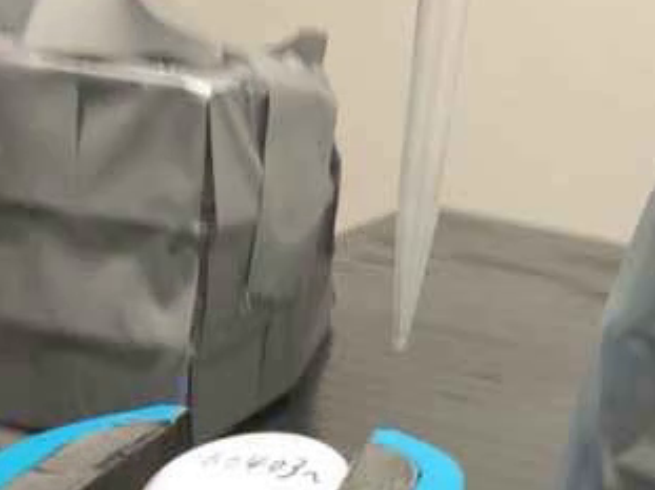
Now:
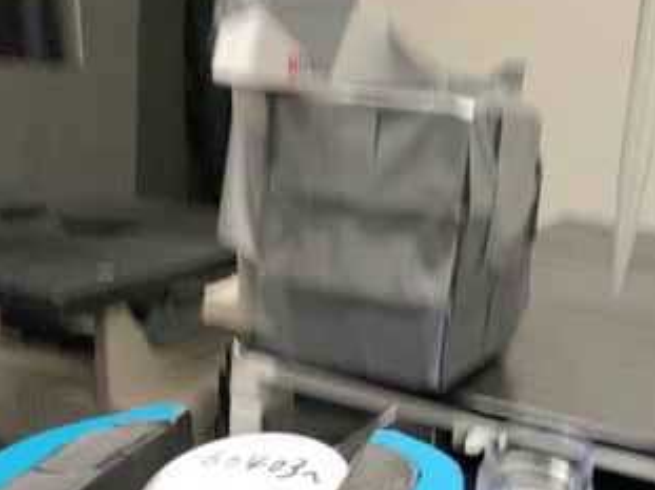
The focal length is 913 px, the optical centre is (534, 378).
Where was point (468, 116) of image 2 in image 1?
[205, 97]
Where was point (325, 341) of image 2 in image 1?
[26, 395]
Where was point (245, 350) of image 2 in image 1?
out of view
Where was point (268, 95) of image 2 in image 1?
out of view
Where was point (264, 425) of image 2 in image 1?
out of view
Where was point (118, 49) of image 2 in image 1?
out of view
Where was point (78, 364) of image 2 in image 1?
out of view
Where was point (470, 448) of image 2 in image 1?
out of view
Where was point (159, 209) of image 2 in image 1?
out of view
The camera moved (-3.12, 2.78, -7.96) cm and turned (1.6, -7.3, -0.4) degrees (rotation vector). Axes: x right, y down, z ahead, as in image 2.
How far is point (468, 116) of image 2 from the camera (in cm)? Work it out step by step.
Same point in image 1: (205, 97)
Lens distortion: small
Without the rotation = (205, 97) rotated by (-1.6, 7.3, 0.4) degrees = (335, 132)
Disparity in x = 335 − 468 = -133 px
Pixels from centre = 335 − 534 = -199 px
Depth = (focal length × move right − pixels from centre × move ahead) / disparity = (913 × (-3.12) − (-199) × (-7.96)) / (-133) = (-2848.56 − 1584.04) / (-133) = -4432.6 / (-133) = 33.3 cm
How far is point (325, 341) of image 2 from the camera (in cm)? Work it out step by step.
Same point in image 1: (26, 395)
Lens distortion: too large to triangulate
Depth by eye ≈ 38.0 cm
